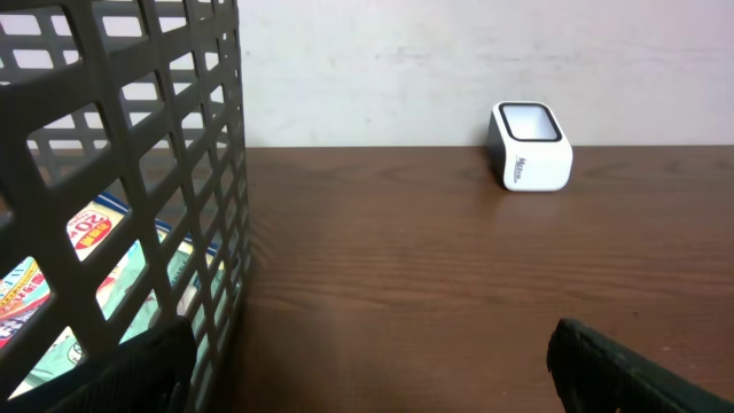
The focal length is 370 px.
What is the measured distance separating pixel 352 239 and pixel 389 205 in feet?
0.257

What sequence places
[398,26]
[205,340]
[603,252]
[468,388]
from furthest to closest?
[398,26]
[603,252]
[468,388]
[205,340]

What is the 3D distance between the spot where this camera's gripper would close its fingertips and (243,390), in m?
0.200

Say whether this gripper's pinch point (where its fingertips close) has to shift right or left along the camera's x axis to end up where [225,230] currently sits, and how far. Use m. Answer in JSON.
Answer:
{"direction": "left", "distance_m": 0.097}

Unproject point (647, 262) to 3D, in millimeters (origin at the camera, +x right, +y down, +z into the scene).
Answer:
(282, 56, 374)

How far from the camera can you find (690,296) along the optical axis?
334 millimetres

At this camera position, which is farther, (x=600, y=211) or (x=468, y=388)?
(x=600, y=211)

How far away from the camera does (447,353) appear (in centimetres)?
28.1

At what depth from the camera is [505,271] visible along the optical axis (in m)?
0.359

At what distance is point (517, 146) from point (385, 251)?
22.4 cm

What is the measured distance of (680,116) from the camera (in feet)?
1.963

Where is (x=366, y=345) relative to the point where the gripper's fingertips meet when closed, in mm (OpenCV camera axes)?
(-2, 72, 189)

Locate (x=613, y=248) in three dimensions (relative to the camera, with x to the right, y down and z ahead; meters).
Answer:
(0.257, 0.044, 0.391)

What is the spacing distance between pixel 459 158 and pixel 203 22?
44.3 cm

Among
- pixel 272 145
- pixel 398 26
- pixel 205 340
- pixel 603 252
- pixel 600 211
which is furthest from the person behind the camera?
pixel 272 145

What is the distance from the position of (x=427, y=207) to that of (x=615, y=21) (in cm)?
38.9

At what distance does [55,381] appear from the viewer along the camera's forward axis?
6.4 centimetres

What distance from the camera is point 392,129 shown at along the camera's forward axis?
1.936 feet

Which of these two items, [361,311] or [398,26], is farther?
[398,26]

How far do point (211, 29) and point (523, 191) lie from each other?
412 millimetres

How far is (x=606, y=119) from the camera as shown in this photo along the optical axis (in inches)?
23.47

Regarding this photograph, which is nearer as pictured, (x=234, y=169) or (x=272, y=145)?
(x=234, y=169)

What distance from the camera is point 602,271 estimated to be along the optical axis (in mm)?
362

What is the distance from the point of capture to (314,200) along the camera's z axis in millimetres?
460

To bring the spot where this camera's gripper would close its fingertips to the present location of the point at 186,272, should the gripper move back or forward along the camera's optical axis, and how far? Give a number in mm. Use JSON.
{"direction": "forward", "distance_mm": 87}

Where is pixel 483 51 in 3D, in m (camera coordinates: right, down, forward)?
(0.164, -0.225, 0.536)

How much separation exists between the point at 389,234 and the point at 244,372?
0.654 ft
